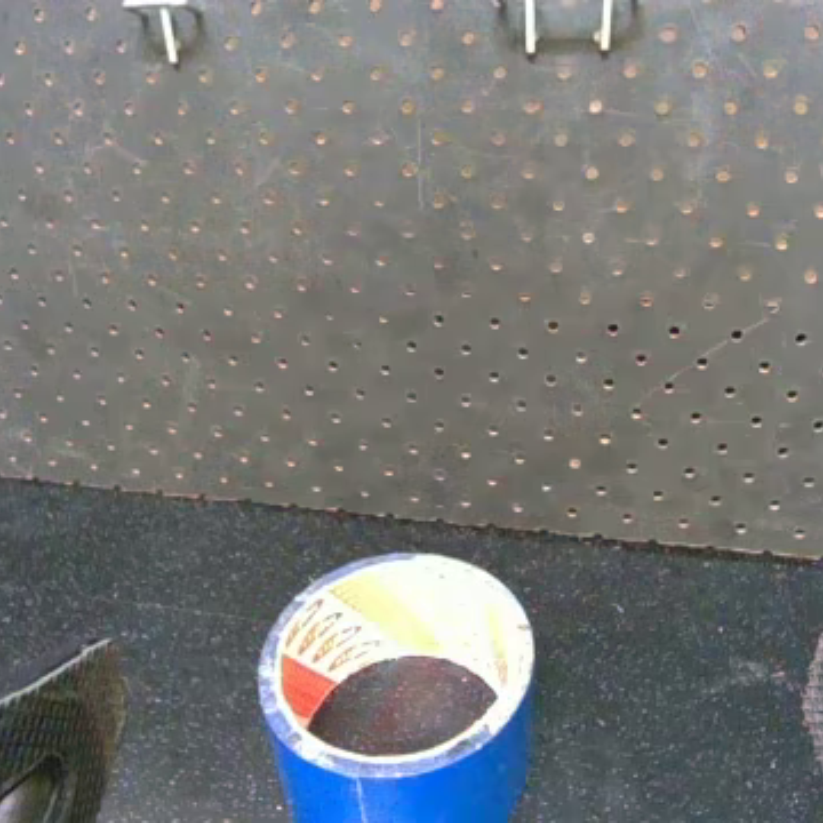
[request] Looking at this image, is the pegboard located at column 732, row 286 placed to the right or the left of the tape roll?
[A] left
[B] right
[reply] B
[request] To head to the pegboard located at column 732, row 286, should the tape roll move down or up in the image?
[A] up
[B] down
[reply] A
[request] If the gripper moves 20 inches forward, will its fingertips overshoot the pegboard located at column 732, row 286?
[A] Yes
[B] No
[reply] A
